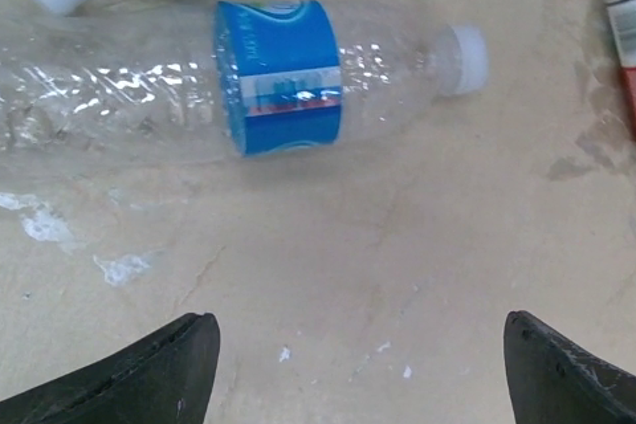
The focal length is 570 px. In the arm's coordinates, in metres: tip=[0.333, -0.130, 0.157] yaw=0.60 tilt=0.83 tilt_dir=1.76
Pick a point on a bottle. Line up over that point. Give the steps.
Bottle: pixel (47, 97)
Where the gripper would land: (254, 252)
Offset right in the picture ≈ -0.086 m
Offset up in the picture ≈ 0.070 m
Picture right, in the arm's axes = (cos(yaw), sin(yaw)) = (cos(0.60), sin(0.60)) = (0.825, 0.565)
Picture up, in the arm's axes = (-sin(yaw), cos(yaw)) = (-0.565, 0.825)
Move = offset right · picture right + offset up · picture up = -0.086 · (0.825, 0.565) + 0.070 · (-0.565, 0.825) = (-0.110, 0.009) m
New position = tip + move = (0.333, -0.130) + (-0.110, 0.009) = (0.223, -0.121) m
Length of the move = √((-0.110)² + 0.009²) = 0.110 m
Already lined up (within 0.02 m)? 0.110 ≥ 0.02, so no
